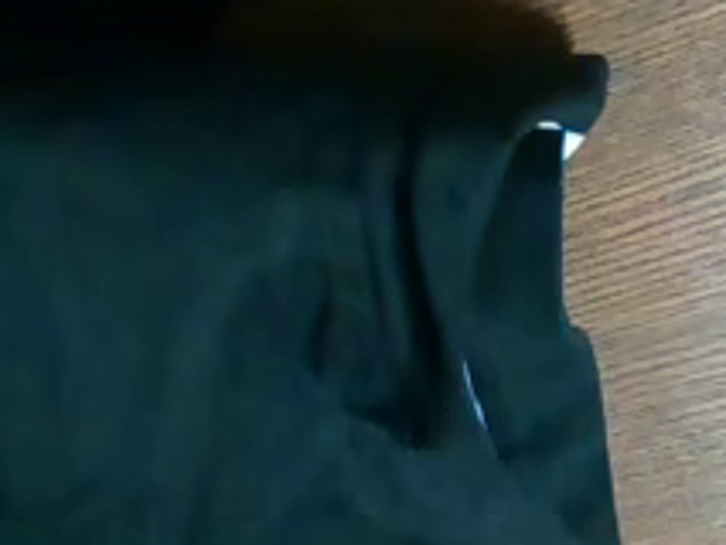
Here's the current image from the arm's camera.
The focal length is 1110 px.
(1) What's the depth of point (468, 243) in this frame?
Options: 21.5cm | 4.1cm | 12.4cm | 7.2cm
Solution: 21.5cm
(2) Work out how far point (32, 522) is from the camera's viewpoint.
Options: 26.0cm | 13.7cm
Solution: 26.0cm
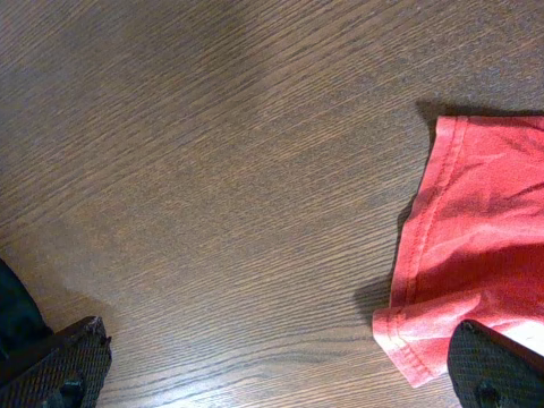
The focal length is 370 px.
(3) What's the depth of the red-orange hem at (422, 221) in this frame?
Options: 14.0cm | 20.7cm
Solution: 20.7cm
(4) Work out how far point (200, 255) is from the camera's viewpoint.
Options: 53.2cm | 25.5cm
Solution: 25.5cm
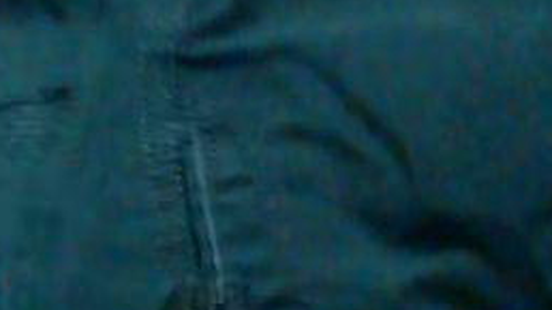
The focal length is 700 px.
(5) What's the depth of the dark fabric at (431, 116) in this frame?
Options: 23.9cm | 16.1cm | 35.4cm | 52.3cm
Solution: 23.9cm
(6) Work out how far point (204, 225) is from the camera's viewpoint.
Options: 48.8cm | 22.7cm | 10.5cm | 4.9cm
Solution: 22.7cm
